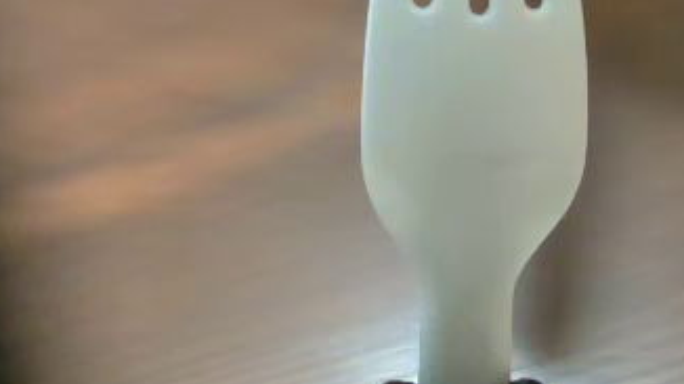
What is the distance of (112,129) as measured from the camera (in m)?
0.224

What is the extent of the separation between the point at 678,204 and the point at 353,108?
0.093m

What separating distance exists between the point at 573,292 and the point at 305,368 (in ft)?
0.274

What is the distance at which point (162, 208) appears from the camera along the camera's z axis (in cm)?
22.1

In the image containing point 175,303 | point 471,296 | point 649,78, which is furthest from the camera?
point 175,303

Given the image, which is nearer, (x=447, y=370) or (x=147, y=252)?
(x=447, y=370)

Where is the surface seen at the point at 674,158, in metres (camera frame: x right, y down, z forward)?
(0.086, -0.009, 0.166)

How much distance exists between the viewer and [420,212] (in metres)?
0.095

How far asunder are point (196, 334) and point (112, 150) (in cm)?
6.3

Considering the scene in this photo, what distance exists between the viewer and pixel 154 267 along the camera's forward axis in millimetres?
224

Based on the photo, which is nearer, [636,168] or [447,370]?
[447,370]

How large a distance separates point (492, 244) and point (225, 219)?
0.435 ft

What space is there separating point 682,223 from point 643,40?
4.9cm

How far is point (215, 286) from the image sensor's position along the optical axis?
21.7cm

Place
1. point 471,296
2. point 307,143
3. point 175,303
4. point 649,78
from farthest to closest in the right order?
point 175,303
point 307,143
point 649,78
point 471,296

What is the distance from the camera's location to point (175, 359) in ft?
0.740

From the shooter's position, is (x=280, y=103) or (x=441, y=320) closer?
(x=441, y=320)

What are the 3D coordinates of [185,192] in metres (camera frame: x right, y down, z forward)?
(-0.046, 0.000, 0.217)

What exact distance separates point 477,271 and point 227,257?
13.3 centimetres

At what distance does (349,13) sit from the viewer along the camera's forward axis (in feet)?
0.633

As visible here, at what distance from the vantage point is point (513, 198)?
0.303 feet

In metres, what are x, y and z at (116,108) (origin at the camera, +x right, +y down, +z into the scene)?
(-0.068, -0.026, 0.222)

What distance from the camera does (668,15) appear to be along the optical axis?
16.3 centimetres
